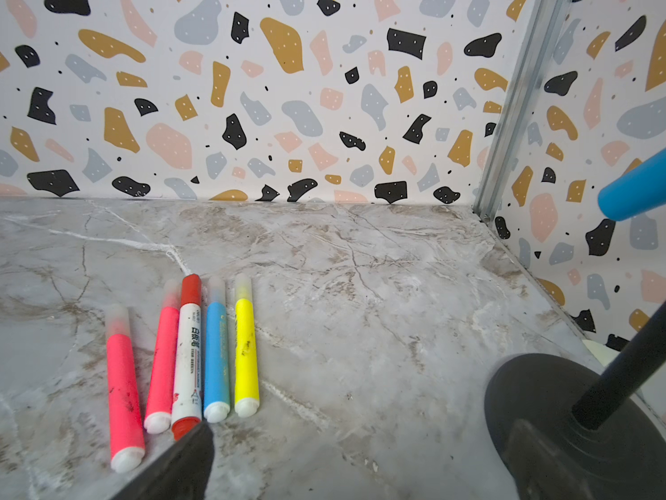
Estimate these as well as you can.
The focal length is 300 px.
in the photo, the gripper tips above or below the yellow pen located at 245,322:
below
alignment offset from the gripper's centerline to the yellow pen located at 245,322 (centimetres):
10 left; 6 down
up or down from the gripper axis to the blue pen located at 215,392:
down
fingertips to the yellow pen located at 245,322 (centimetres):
18
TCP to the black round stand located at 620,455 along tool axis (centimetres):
6
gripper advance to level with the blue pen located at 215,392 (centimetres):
8
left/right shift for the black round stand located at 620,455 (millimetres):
160 right
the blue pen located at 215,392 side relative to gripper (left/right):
left
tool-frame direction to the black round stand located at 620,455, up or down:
down
